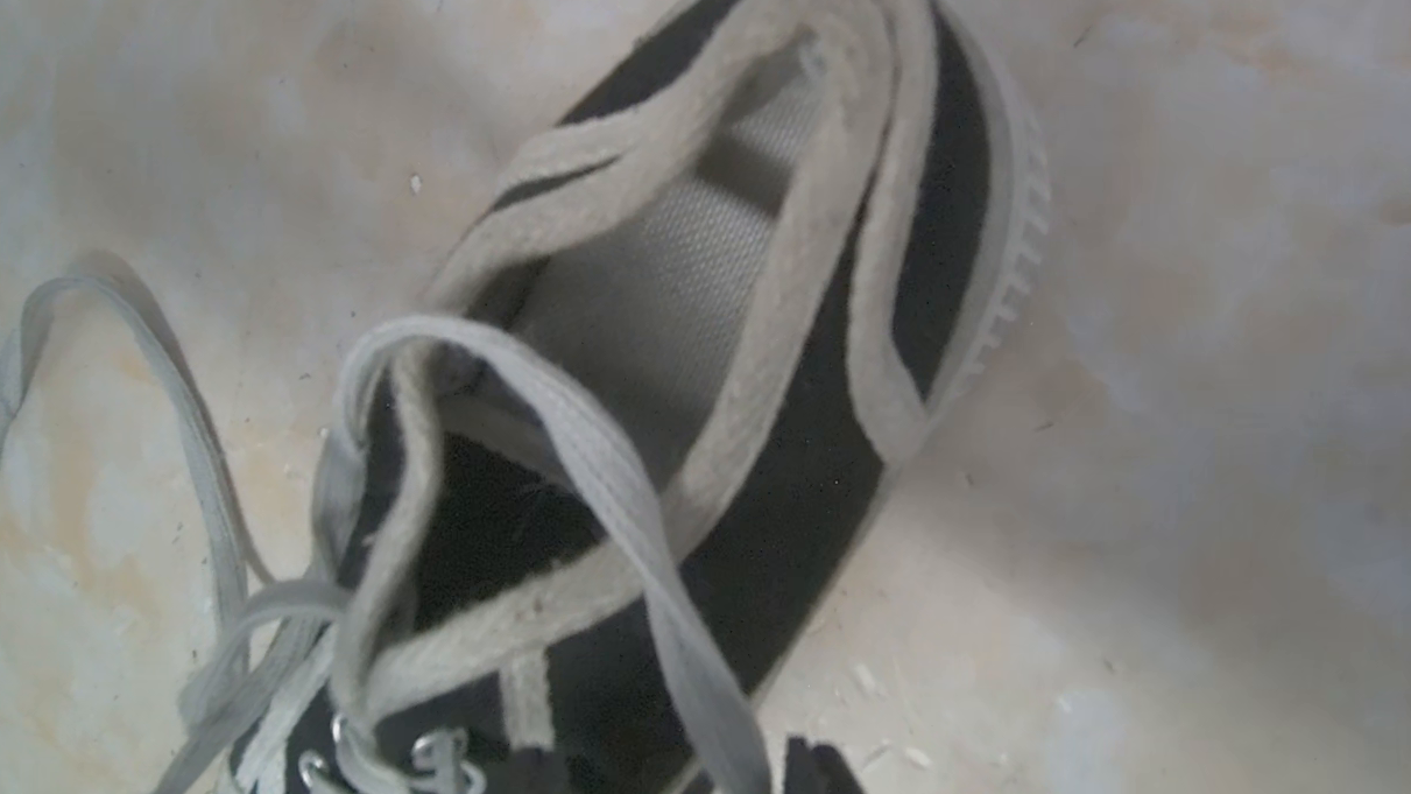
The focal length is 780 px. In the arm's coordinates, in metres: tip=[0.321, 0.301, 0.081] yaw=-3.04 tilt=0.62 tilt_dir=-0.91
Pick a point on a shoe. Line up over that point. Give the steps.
Shoe: pixel (813, 145)
Going straight down, the gripper lands at: (686, 755)
Gap right in the picture ~ 0.018 m
Gap up in the picture ~ 0.067 m
Picture right, in the arm's axes = (cos(yaw), sin(yaw)) = (cos(-3.04), sin(-3.04)) = (-0.995, -0.101)
Picture up, in the arm's axes = (-sin(yaw), cos(yaw)) = (0.101, -0.995)
Move = gap right * picture right + gap up * picture up = 0.018 * (-0.995, -0.101) + 0.067 * (0.101, -0.995) = (-0.011, -0.068) m
Target = tip + move = (0.321, 0.301) + (-0.011, -0.068) = (0.310, 0.233) m
Length of the move = sqrt((-0.011)**2 + (-0.068)**2) = 0.069 m
Already lined up (within 0.02 m)? 0.069 >= 0.02, so no
